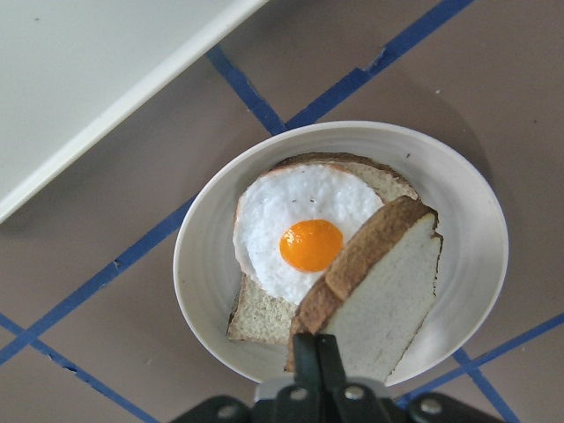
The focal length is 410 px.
Looking through the camera, the surface at (356, 312) is about 6.5 inches away.
Measured point to point, the surface at (311, 247) and the surface at (386, 289) are 2.4 inches apart.
Going straight from the surface at (356, 312) to the surface at (530, 129) covers 6.2 inches.
Seen from the camera, the surface at (441, 338) lies at a depth of 11.0 inches.
The depth of the surface at (386, 289) is 6.9 inches.
For the surface at (158, 381) versus the surface at (530, 129), closer to the camera is the surface at (530, 129).
The range from the camera to the surface at (14, 63) is 8.3 inches.
From where the picture was taken, the surface at (311, 247) is about 9.0 inches away.
